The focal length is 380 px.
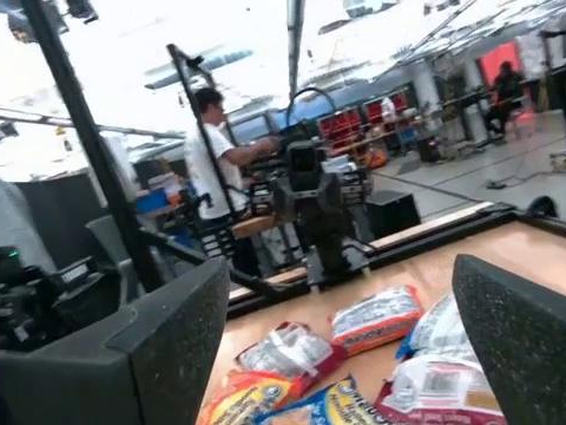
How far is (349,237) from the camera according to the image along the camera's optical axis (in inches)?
30.99

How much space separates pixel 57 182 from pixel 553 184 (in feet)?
15.194

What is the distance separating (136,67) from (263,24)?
5.462 ft

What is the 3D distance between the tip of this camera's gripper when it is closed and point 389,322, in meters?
0.426

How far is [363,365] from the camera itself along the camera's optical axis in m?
0.472

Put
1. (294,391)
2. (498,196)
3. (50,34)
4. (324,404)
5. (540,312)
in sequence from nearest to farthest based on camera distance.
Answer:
(540,312)
(324,404)
(294,391)
(50,34)
(498,196)

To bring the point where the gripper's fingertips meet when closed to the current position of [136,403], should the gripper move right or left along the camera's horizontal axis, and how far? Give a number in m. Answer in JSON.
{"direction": "left", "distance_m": 0.040}

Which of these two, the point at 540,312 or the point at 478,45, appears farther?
the point at 478,45

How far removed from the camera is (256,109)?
16.597ft

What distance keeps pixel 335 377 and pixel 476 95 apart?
17.564ft

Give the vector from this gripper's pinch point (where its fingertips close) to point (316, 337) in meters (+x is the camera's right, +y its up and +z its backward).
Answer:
(0.027, -0.144, -0.391)

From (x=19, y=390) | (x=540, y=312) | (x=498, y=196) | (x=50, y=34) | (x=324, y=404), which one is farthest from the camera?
(x=498, y=196)

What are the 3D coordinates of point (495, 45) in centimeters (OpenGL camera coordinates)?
(268.5, 210.7, -465.0)

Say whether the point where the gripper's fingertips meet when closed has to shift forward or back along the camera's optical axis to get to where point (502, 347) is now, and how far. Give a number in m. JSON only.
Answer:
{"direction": "back", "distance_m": 0.025}

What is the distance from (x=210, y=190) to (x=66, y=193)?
226.4 cm

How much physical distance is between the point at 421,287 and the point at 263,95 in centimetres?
476.2

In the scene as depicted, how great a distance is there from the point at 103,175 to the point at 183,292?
0.770m

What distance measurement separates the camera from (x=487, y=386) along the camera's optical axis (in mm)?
302

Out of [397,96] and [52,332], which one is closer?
[52,332]

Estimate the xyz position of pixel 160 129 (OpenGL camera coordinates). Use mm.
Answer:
(-1608, 1100, -5164)

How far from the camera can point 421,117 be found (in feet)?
16.537

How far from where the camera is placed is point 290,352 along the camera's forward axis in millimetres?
483

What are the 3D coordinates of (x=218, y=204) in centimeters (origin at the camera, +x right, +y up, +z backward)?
(-37.6, 4.5, -229.1)

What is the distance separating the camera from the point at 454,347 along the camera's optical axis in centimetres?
37.0

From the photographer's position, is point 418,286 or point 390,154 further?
point 390,154

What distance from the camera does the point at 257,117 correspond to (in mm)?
4900

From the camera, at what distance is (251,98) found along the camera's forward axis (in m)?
5.037
